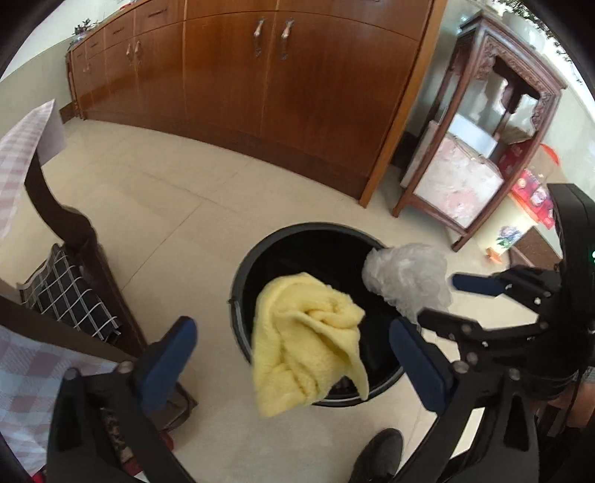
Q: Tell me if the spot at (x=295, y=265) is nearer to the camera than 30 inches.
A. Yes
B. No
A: A. Yes
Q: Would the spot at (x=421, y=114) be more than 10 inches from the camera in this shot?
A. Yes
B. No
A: A. Yes
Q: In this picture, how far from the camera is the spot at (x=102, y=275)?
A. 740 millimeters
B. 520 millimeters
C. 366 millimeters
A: C. 366 millimeters
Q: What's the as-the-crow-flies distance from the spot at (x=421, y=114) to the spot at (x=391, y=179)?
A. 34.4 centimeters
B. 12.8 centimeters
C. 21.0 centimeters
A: A. 34.4 centimeters
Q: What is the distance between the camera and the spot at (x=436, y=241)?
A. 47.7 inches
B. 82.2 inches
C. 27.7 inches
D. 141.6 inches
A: C. 27.7 inches
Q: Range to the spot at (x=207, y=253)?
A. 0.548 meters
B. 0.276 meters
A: A. 0.548 meters
